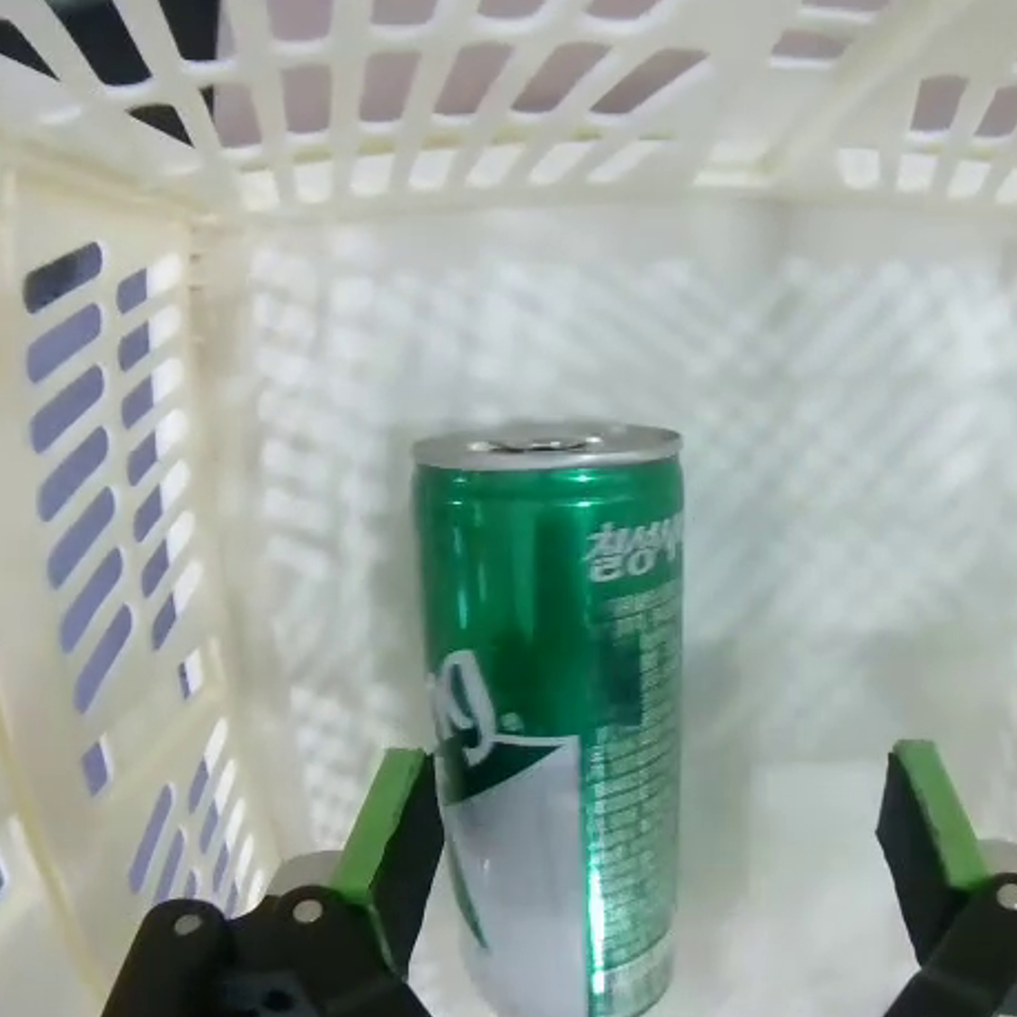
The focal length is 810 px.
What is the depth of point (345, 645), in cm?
18.5
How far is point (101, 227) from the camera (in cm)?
11.6
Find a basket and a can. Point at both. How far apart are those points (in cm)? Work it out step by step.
Basket: pixel (74, 547), depth ≈ 11.6 cm
Can: pixel (549, 725), depth ≈ 13.7 cm
Difference in the image plane ≈ 8.6 cm
Depth difference = 13.7 − 11.6 = 2.1 cm
Distance = √(difference in the image plane² + depth difference²) = √(8.6² + 2.1²) = 8.9 cm
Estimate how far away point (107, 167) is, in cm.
10.2
